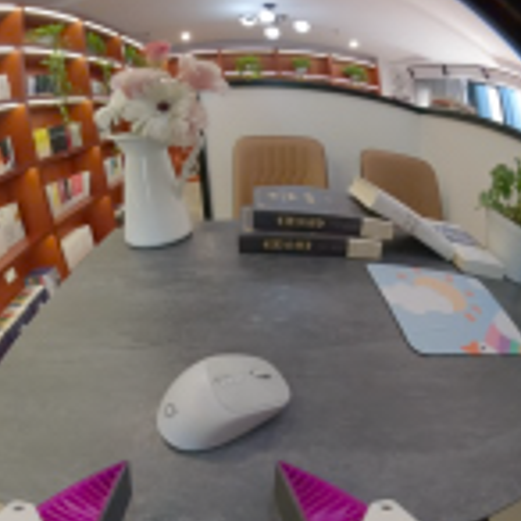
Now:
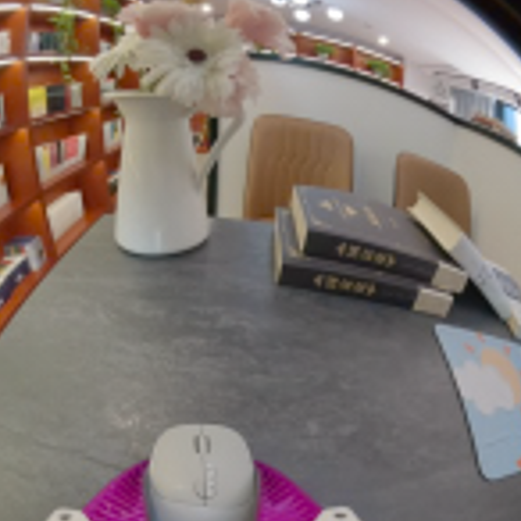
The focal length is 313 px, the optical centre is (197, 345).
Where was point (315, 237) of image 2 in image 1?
[259, 215]
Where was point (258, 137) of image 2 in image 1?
[240, 156]
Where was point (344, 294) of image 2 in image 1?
[289, 252]
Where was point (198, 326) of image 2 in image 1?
[183, 279]
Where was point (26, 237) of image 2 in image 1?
[44, 268]
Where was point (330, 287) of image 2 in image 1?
[276, 248]
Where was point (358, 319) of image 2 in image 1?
[298, 265]
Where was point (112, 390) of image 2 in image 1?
[128, 314]
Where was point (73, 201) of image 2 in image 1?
[83, 235]
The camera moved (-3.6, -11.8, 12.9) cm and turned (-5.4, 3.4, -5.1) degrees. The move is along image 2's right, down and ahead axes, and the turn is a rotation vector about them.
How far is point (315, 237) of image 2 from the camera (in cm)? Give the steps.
In image 1: (259, 215)
Lens distortion: too large to triangulate
Depth ≈ 30.1 cm
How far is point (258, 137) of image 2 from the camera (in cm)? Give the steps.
In image 1: (240, 156)
Lens distortion: too large to triangulate
Depth ≈ 94.1 cm
